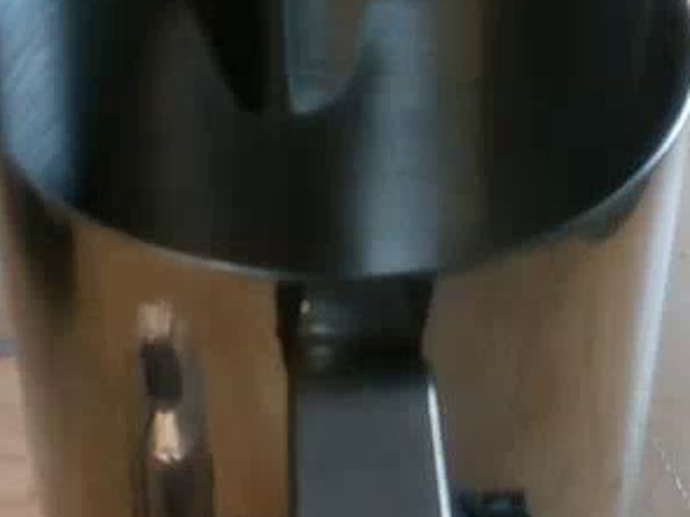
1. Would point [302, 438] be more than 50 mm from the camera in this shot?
yes
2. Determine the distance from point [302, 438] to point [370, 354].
approx. 1.4 cm
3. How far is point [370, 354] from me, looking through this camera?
approx. 12.6 cm
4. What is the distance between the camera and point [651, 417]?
approx. 24.7 cm
